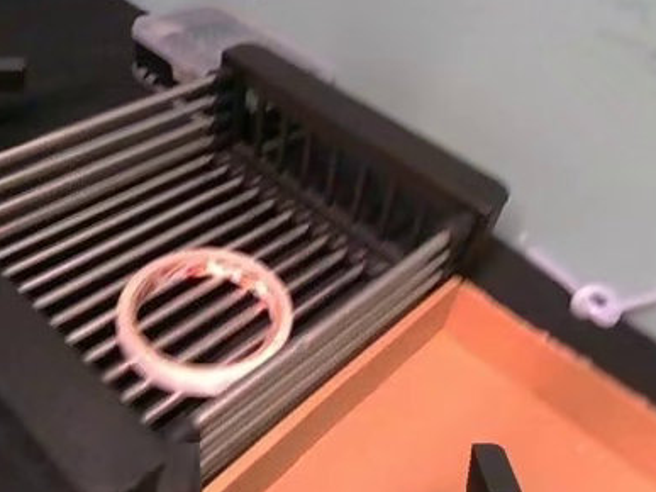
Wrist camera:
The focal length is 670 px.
Depth of the spot at pixel column 428, row 178 from the viewer? I need it in cm.
36.8
What's the camera's distance to the brown box located at column 361, row 474? I need it in cm.
32.1
Which one's further back, the spot at pixel column 485, row 116 or the white tape located at column 275, row 329?
spot at pixel column 485, row 116
Find the depth of the spot at pixel column 577, row 167. I need it in cm.
41.2
